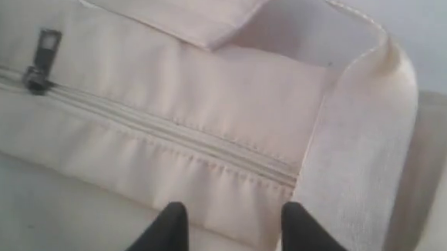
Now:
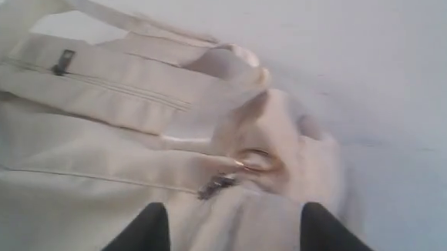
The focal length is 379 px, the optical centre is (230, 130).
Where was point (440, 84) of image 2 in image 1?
out of view
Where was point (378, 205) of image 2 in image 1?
out of view
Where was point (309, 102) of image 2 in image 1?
out of view
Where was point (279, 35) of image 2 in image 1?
out of view
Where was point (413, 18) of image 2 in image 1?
out of view
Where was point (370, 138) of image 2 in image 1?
out of view
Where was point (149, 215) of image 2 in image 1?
on the gripper
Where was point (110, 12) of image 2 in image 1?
out of view
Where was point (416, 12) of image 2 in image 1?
out of view
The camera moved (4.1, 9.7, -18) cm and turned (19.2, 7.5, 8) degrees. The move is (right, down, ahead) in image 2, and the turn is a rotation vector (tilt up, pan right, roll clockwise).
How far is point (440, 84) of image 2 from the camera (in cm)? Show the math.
In image 1: out of view, so can't triangulate
Depth: about 38.7 cm
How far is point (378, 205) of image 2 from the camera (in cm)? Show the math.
In image 1: out of view, so can't triangulate
Depth: about 34.7 cm
